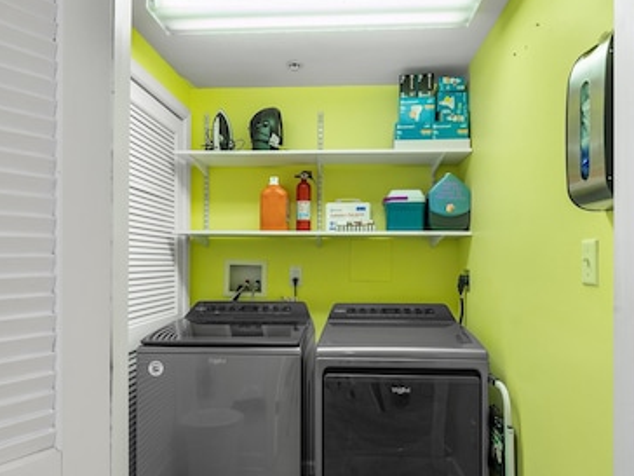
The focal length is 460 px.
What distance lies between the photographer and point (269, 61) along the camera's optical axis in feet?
8.17

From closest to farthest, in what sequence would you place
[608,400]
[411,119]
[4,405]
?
1. [4,405]
2. [608,400]
3. [411,119]

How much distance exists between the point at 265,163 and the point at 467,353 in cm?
157

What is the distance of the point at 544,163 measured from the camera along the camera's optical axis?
5.13ft

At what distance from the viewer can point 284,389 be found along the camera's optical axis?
6.50 ft

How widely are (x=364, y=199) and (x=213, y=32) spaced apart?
1220 mm

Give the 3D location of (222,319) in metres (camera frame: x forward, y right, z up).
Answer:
(2.59, -0.53, -0.47)

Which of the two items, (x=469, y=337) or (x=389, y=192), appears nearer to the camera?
(x=469, y=337)

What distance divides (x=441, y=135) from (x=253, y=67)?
1.08 metres

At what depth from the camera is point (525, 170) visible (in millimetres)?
1723

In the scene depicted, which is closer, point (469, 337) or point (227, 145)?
point (469, 337)

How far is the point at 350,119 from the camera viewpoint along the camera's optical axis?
278 cm

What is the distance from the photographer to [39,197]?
74 cm

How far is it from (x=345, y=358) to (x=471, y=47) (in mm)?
1638

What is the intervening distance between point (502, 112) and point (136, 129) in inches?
65.7

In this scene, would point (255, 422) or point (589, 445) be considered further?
point (255, 422)

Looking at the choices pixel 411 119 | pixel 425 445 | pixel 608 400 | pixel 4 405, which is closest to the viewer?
pixel 4 405

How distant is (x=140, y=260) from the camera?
230 cm

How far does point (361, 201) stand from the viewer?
9.02 ft

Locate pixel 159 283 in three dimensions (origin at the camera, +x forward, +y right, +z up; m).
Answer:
(2.50, -0.85, -0.25)

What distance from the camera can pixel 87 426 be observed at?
795 mm

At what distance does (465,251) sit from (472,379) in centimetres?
91

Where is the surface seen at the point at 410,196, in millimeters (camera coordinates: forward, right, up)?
(2521, 516, 223)
